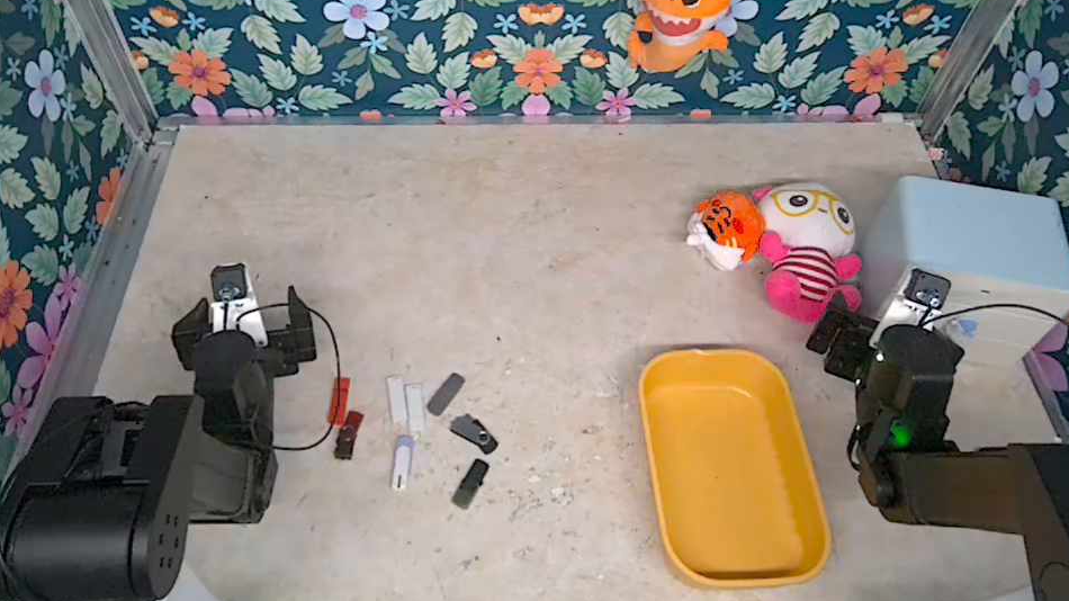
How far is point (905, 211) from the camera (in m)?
0.925
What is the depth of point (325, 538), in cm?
85.6
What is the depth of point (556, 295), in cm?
104.5
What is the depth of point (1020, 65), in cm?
107.2
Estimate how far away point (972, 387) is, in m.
0.955
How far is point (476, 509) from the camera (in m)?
0.872
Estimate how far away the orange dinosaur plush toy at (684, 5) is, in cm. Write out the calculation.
Endpoints: (636, 5), (731, 5)
Physical size ≈ 11.4 cm
Apparent size = 731 − 636 = 95 px
Focal length ≈ 820 px
Depth = focal length × physical size / apparent size = 820 × 11.4 / 95 = 98.4 cm
